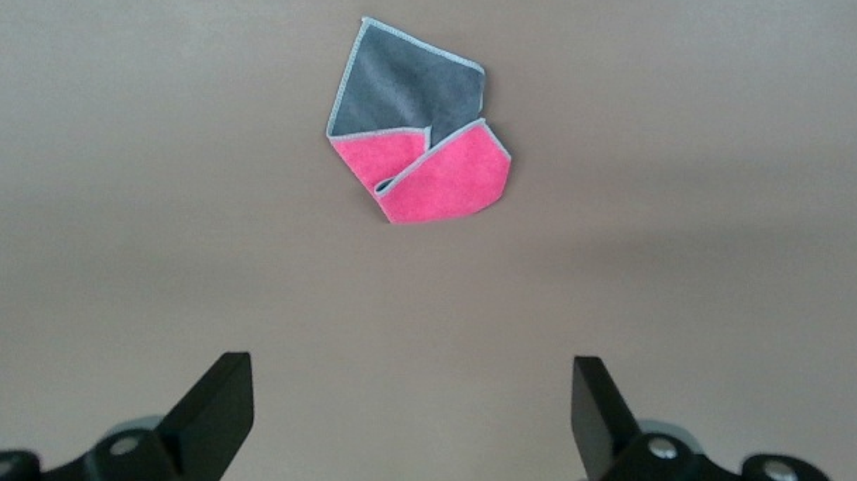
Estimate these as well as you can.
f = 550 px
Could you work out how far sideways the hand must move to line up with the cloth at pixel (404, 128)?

1.4 inches left.

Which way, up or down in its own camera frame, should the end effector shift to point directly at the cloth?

Up.

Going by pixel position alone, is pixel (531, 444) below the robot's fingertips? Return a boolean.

True.

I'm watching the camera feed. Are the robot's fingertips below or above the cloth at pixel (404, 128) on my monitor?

Below.

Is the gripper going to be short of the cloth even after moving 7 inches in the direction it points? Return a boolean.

True

